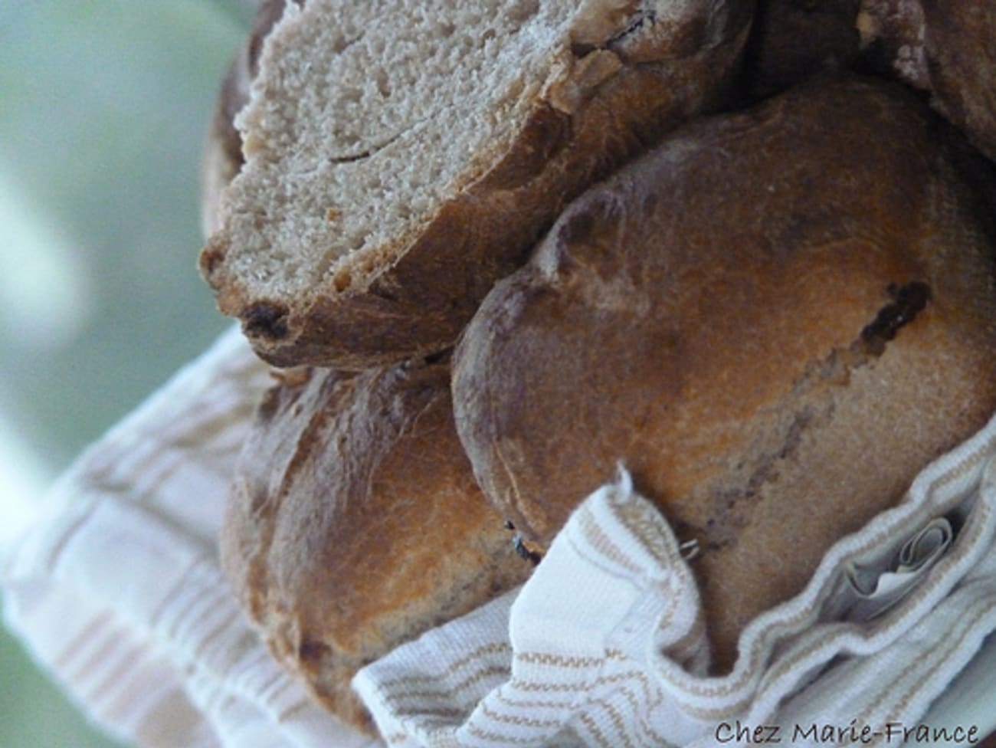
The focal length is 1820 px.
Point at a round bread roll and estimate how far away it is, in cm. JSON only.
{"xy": [358, 525], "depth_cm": 39.3}
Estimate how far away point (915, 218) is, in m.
0.332
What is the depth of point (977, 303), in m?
0.333
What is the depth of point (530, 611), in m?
0.337
